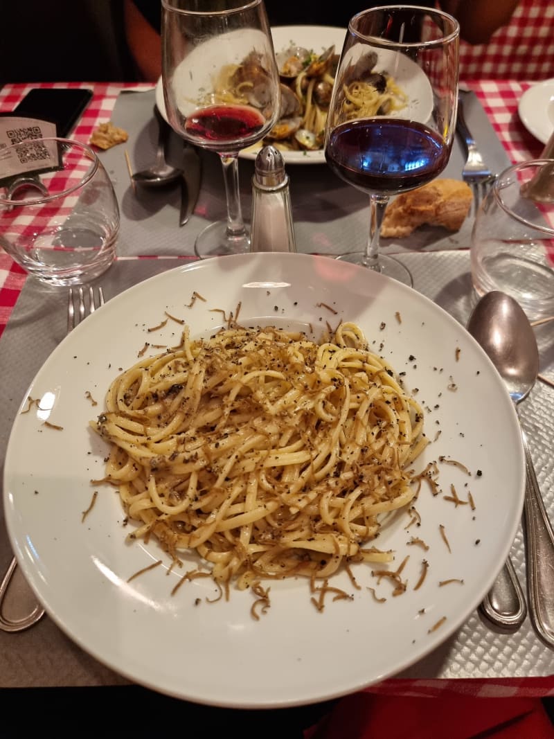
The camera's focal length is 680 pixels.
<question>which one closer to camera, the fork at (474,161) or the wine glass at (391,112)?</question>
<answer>The wine glass.</answer>
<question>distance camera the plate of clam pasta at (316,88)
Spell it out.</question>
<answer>Sixty-six centimetres.</answer>
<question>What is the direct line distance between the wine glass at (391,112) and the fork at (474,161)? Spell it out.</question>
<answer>Nineteen centimetres.</answer>
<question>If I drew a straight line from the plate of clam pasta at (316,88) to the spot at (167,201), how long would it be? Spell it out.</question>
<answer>Nineteen centimetres.</answer>
